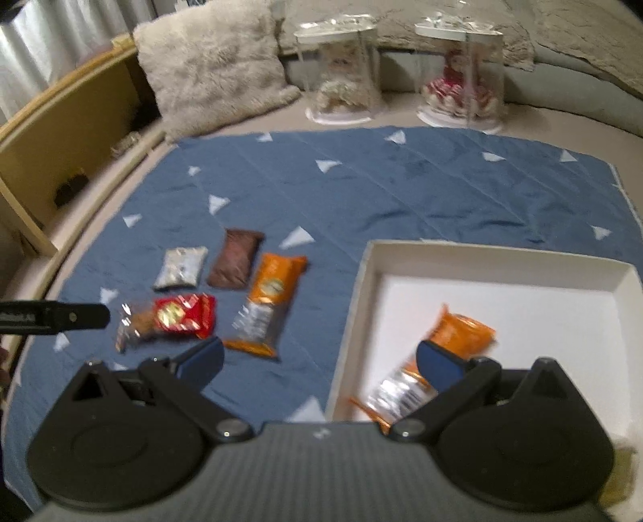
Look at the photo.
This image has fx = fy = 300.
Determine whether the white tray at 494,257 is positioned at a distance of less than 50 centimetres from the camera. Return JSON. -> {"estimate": true}
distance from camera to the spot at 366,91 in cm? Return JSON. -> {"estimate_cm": 56.1}
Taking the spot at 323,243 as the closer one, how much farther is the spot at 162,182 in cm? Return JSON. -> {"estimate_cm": 14.4}
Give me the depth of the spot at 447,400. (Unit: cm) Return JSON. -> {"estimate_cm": 6.5}
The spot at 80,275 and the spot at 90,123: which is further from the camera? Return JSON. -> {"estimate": "spot at 90,123"}
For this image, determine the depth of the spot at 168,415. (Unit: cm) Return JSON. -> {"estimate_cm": 5.6}
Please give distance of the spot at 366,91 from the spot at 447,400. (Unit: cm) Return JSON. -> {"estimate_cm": 66.0}
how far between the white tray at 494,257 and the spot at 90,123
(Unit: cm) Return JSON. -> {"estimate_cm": 103.8}
